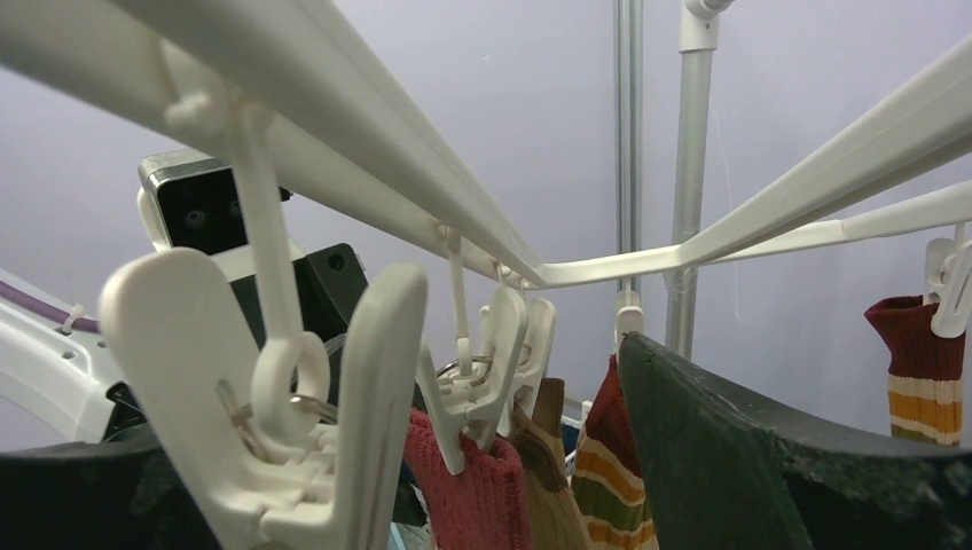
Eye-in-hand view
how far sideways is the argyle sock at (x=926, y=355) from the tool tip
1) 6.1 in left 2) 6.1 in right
2
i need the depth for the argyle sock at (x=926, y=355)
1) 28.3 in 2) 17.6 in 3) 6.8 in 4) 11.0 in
3
